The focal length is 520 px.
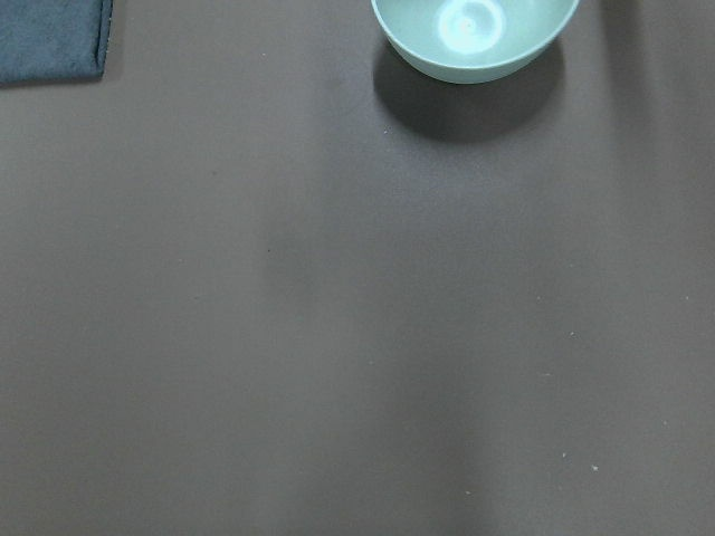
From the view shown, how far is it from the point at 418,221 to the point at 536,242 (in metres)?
0.081

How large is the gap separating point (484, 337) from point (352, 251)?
0.108 metres

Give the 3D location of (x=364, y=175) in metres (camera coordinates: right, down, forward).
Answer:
(0.004, -0.066, 0.376)

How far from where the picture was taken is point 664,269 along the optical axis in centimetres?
33.4

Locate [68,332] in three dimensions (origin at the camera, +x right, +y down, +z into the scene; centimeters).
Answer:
(-21.9, 5.0, 39.0)

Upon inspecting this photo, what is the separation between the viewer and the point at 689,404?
1.045ft

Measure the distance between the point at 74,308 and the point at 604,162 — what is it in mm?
400

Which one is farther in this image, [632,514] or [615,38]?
[615,38]

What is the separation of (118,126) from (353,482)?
325 millimetres

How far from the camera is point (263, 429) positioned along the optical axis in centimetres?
35.6

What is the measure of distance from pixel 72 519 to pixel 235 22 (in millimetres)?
393

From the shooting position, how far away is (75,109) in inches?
16.65

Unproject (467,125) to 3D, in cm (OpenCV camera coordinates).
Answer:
(7.8, -10.1, 37.1)

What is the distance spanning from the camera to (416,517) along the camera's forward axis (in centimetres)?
33.1

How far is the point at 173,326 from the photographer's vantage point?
1.241 feet

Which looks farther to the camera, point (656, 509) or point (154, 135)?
point (154, 135)

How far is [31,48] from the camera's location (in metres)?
0.429

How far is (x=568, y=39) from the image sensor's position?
0.370m

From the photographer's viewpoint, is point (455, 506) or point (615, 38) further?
point (615, 38)

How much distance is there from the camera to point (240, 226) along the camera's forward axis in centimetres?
38.3

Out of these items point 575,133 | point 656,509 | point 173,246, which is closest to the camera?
point 656,509

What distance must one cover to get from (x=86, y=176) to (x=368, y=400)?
282mm

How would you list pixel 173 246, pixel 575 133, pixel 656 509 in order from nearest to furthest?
pixel 656 509
pixel 575 133
pixel 173 246
